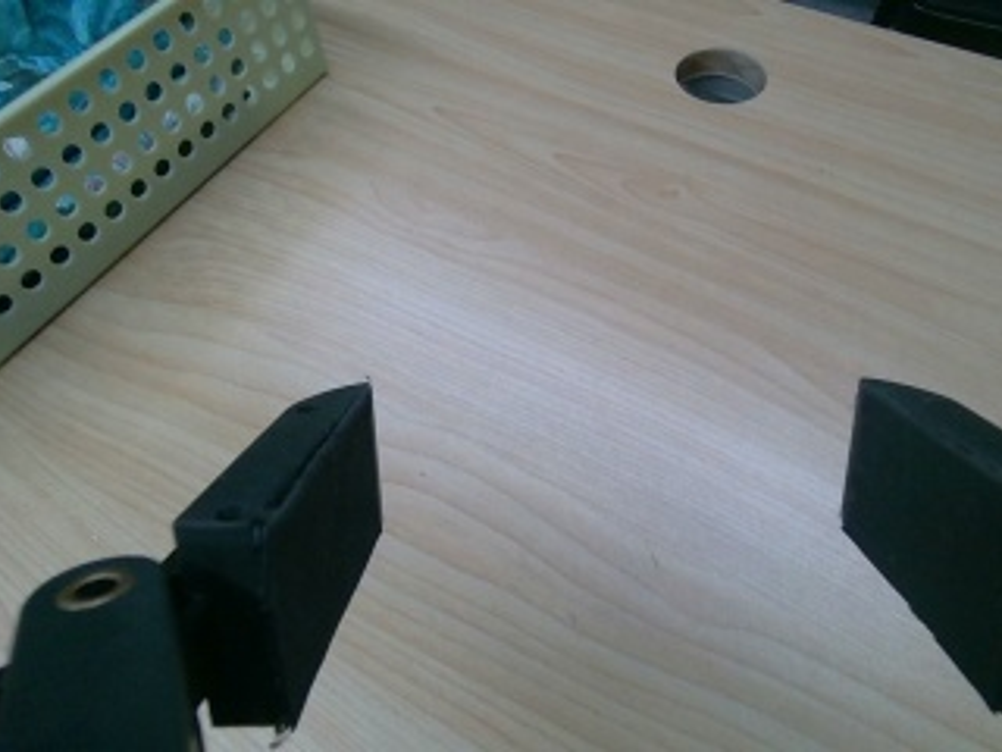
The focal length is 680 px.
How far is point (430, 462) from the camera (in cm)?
25.9
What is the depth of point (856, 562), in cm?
23.5
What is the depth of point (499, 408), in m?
0.270
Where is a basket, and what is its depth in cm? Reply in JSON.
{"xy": [42, 195], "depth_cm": 26.9}
